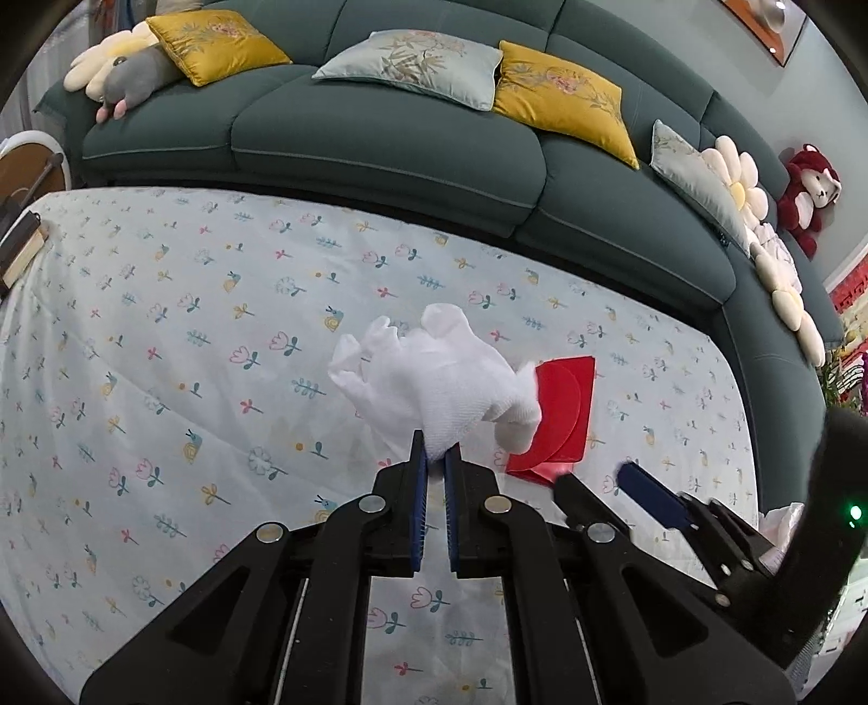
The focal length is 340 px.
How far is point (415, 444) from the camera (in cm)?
10.7
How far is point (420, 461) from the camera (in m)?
0.098
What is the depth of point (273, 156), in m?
0.553
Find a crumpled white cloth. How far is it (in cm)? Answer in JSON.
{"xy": [439, 379], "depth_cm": 12.0}
